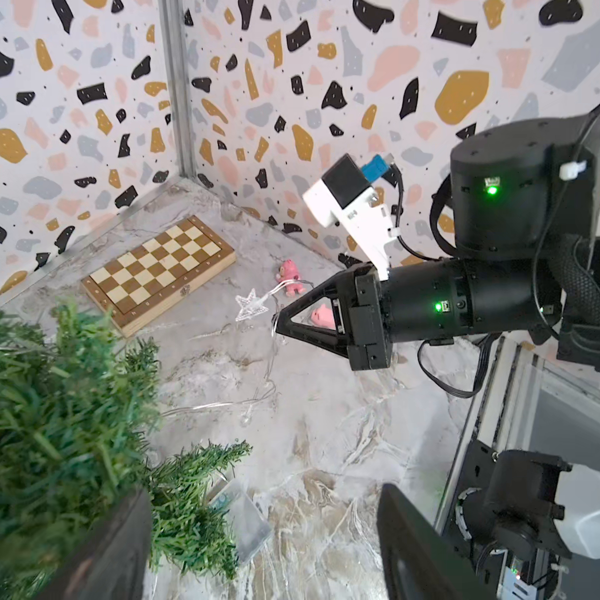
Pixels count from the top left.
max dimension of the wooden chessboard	24 cm
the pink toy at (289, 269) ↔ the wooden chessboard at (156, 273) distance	23 cm
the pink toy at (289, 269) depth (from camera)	61 cm
